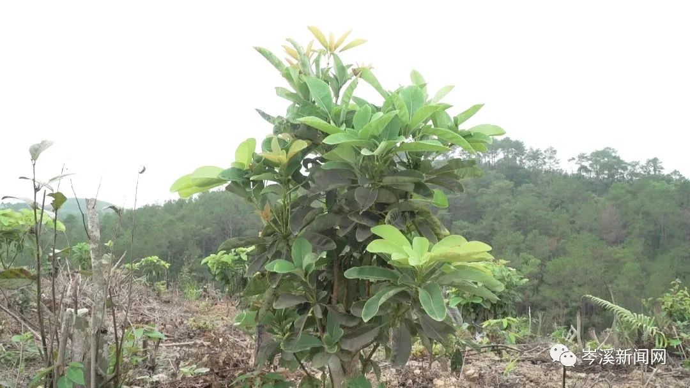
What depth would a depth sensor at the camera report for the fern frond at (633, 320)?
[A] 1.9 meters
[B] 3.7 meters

[B]

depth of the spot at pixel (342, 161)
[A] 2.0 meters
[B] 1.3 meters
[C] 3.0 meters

[A]

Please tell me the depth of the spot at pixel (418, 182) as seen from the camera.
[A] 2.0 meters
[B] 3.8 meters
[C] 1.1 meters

[A]

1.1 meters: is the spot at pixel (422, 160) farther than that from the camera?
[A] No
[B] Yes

[B]

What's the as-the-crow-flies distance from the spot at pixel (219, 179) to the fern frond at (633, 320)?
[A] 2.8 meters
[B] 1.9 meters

[A]

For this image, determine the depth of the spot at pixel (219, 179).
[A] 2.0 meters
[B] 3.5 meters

[A]

